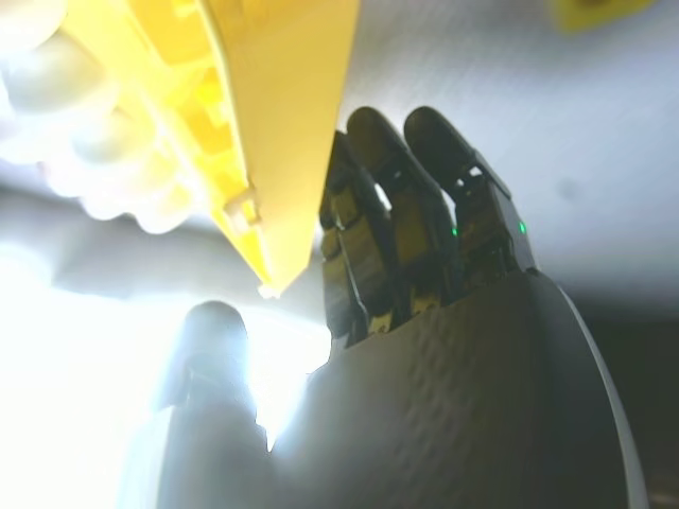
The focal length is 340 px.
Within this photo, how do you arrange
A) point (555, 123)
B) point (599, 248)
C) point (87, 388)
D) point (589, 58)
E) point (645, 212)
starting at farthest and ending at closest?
point (87, 388), point (599, 248), point (645, 212), point (555, 123), point (589, 58)

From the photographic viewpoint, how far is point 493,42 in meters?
0.134

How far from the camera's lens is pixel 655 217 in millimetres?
228

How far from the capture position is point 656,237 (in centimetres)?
25.1

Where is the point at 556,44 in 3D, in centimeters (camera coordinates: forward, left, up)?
(13.0, -7.5, 8.4)

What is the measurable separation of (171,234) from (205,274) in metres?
0.069

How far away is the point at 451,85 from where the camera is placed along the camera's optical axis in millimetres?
155

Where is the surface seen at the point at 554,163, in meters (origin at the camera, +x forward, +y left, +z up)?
(0.193, -0.109, 0.056)

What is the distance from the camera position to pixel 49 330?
0.408 m

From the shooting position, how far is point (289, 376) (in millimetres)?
407

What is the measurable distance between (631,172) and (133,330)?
502 mm

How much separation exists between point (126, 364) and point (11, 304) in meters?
0.159

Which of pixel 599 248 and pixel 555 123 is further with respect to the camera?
pixel 599 248

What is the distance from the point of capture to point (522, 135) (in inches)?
6.94

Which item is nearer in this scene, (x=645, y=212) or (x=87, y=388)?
(x=645, y=212)

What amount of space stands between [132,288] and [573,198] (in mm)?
471

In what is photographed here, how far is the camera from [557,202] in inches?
9.01

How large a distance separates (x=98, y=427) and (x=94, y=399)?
0.033 m

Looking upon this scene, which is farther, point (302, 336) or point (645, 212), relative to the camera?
point (302, 336)

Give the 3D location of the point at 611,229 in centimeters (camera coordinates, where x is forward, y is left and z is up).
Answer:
(25.2, -18.5, 2.5)

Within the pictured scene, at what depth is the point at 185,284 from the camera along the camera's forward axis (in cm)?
42.5

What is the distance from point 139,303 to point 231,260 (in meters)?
0.123

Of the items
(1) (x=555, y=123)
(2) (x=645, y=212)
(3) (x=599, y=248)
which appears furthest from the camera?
(3) (x=599, y=248)
